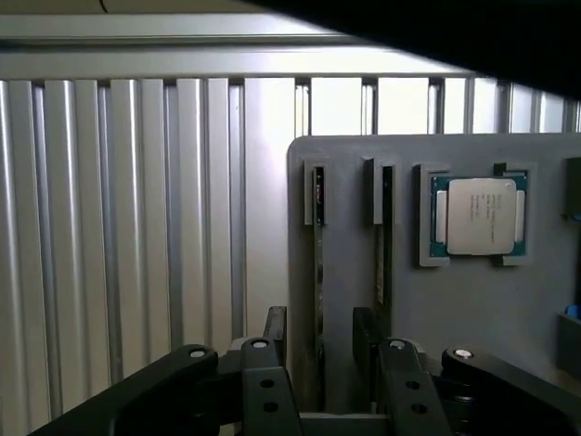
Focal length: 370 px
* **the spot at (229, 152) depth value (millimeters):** 221
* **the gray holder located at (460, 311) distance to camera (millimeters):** 218
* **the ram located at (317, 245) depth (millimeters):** 199
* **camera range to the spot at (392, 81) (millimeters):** 216
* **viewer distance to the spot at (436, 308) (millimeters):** 218
